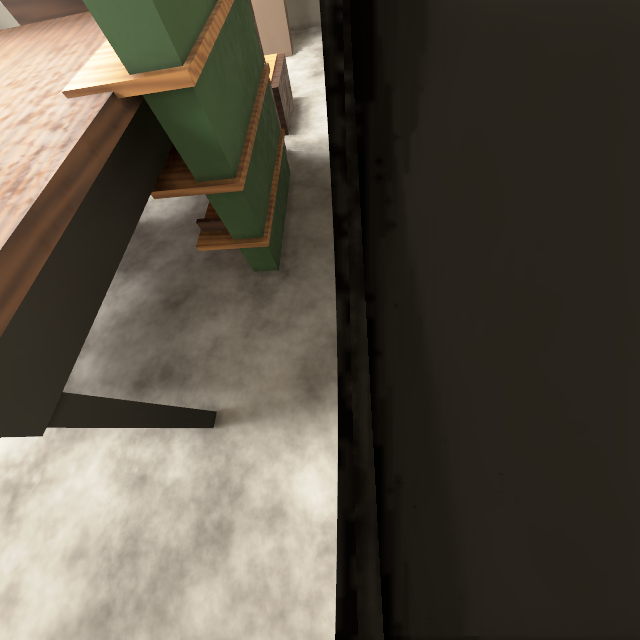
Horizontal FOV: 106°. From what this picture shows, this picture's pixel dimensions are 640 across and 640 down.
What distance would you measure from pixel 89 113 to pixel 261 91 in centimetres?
81.0

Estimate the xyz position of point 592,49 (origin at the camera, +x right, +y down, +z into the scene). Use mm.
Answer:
(87, -86, 77)

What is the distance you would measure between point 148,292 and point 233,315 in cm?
59.1

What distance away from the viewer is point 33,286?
0.463 meters

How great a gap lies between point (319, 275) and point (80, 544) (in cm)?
152.8

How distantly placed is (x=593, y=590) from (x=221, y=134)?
1071mm

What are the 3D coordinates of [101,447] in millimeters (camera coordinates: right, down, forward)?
(-998, 582, 1103)

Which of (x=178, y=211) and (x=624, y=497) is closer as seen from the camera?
(x=624, y=497)

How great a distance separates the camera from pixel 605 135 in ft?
0.243

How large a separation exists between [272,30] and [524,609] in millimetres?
3720

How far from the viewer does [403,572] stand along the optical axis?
1.347ft

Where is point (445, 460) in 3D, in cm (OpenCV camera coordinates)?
(10.9, 12.2, 21.0)

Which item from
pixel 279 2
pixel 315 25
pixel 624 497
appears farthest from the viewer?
pixel 315 25

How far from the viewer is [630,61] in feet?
0.220

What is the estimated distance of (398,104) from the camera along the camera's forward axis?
360mm

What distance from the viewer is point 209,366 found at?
3.936 ft

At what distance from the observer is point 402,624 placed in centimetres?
43.2

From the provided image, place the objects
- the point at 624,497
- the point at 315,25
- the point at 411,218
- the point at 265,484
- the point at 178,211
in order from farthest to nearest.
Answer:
the point at 315,25, the point at 178,211, the point at 265,484, the point at 411,218, the point at 624,497

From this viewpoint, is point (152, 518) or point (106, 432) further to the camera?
point (106, 432)

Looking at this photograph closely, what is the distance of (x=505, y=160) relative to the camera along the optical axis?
0.397 ft

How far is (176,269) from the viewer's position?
149.0cm

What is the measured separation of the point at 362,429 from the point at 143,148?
4.025ft

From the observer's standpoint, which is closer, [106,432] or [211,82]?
[211,82]
